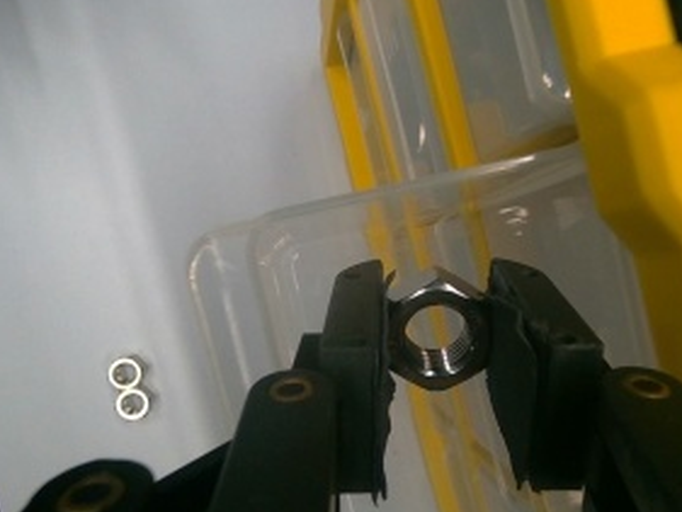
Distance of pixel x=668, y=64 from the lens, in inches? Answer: 3.1 inches
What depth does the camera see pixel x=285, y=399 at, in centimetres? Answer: 7.1 centimetres
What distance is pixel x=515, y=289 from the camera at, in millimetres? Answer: 91 millimetres
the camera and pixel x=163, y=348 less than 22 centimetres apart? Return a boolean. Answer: False
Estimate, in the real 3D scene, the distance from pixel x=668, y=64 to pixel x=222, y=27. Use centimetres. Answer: 35.8 centimetres
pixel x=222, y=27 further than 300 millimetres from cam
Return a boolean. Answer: True
